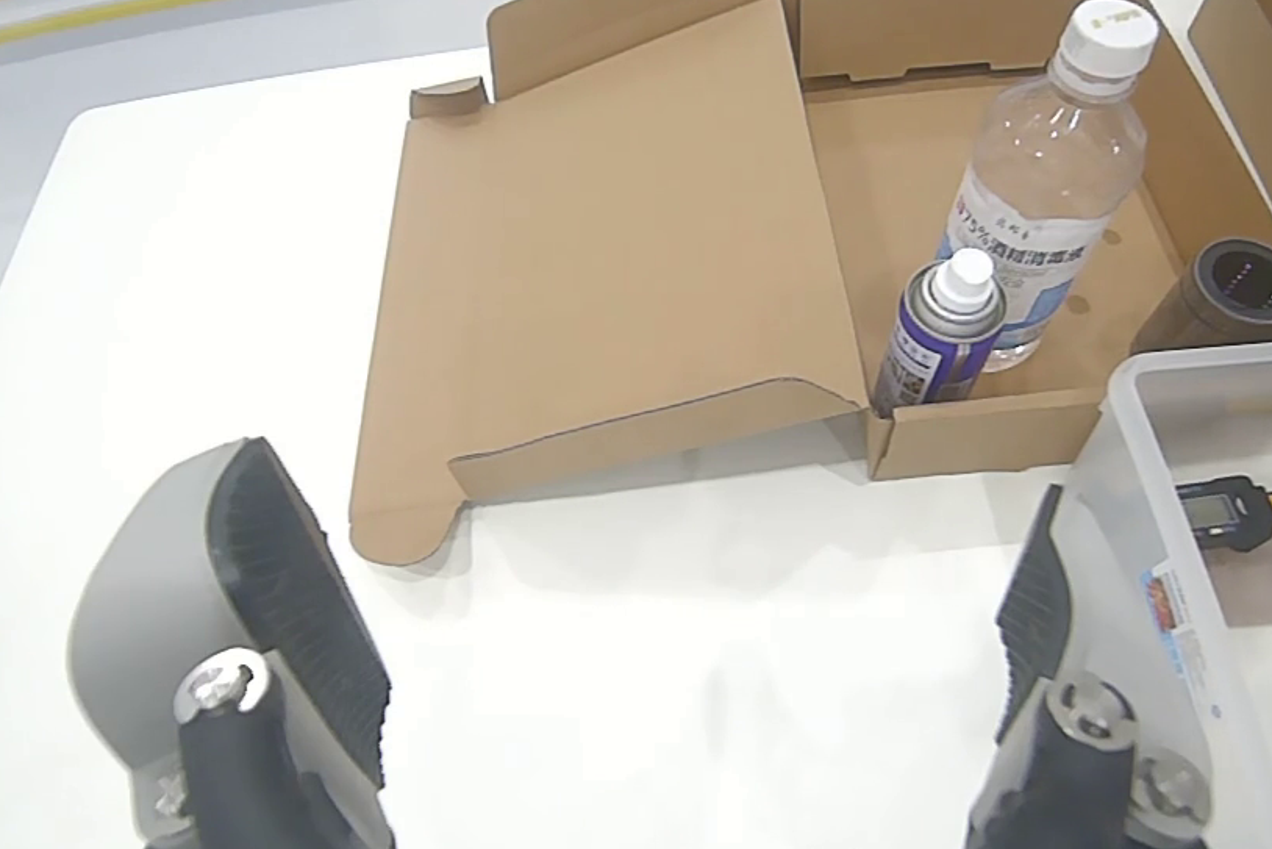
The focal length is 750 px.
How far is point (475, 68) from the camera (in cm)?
55.9
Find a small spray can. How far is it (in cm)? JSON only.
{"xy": [954, 305], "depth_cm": 30.4}
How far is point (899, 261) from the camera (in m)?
0.44
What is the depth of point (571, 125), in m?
0.48
